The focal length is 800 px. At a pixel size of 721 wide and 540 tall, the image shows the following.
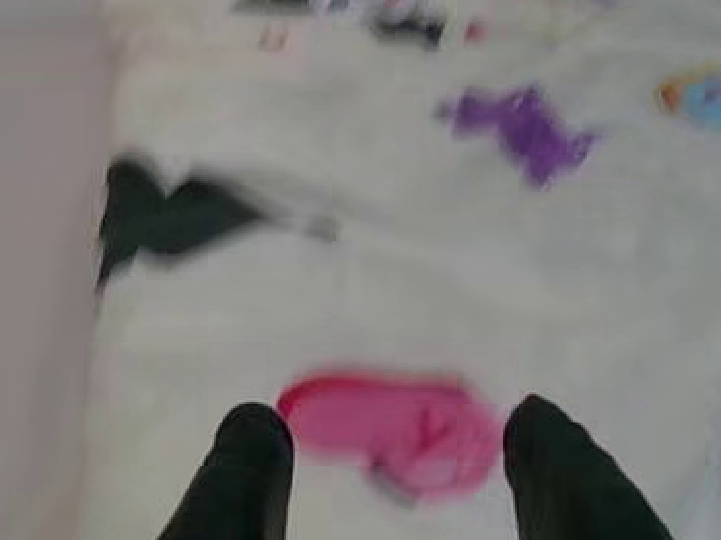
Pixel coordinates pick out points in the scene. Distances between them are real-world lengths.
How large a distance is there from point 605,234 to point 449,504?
0.209 meters

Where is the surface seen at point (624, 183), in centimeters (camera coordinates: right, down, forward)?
(14.7, -4.8, 45.1)

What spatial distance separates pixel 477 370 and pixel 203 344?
104 millimetres

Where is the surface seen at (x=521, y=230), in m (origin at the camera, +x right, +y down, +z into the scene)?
(0.079, -0.019, 0.393)

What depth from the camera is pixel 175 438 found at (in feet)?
0.856

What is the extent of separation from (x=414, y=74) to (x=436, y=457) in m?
0.381

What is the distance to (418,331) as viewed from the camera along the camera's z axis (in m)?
0.315

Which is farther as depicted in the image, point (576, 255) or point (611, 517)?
point (576, 255)

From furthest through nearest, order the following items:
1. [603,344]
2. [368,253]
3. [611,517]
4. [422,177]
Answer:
1. [422,177]
2. [368,253]
3. [603,344]
4. [611,517]

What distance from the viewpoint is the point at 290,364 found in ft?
0.954

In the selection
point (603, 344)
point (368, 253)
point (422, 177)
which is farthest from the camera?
point (422, 177)

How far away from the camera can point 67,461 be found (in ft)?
1.045

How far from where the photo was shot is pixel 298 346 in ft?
0.985

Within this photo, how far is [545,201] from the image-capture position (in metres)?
0.425

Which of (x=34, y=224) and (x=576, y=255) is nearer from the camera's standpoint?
(x=576, y=255)

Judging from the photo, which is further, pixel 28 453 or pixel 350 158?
pixel 350 158

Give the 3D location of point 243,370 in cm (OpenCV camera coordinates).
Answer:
(-4.2, 3.7, 28.7)

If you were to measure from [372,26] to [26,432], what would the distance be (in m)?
0.448

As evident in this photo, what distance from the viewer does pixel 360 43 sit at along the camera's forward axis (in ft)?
2.003

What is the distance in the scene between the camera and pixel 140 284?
0.343 meters

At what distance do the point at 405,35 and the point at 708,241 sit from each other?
13.10 inches

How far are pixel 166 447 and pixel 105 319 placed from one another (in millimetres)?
88

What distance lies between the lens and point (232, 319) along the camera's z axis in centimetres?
31.6
